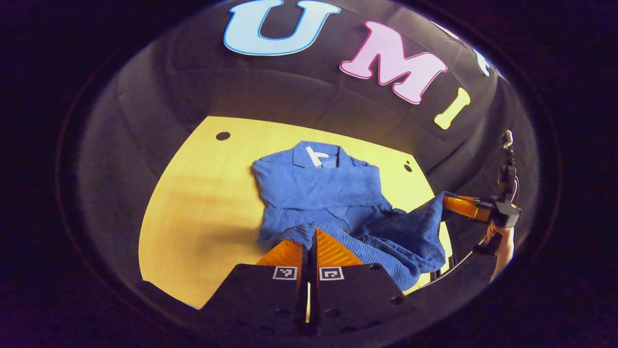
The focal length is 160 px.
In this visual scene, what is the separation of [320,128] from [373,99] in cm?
27.2

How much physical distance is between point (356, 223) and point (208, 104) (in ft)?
2.235

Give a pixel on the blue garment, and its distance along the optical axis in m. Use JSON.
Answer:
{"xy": [319, 186], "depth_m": 0.422}

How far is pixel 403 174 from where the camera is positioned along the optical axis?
62.5 cm

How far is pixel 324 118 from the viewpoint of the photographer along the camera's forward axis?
58.9cm

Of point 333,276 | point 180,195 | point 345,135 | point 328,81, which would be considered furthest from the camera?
point 345,135

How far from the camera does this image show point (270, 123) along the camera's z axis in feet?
1.895

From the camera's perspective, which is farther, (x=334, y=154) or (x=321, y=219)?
(x=334, y=154)

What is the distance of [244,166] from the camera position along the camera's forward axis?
0.422 m

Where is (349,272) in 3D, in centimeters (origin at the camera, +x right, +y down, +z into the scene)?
(2.2, 5.9, 6.8)

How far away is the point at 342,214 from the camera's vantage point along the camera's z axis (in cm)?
38.1

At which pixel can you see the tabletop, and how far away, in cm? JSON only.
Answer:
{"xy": [203, 193], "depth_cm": 33.4}

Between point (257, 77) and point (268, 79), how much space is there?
0.040 metres

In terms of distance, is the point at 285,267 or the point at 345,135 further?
the point at 345,135

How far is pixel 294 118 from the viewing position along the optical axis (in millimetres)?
579

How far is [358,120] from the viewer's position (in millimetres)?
603

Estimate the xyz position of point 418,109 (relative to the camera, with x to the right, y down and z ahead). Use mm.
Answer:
(476, -338, 481)

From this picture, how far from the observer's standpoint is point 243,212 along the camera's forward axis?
33.2 cm

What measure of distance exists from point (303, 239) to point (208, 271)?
0.920 feet
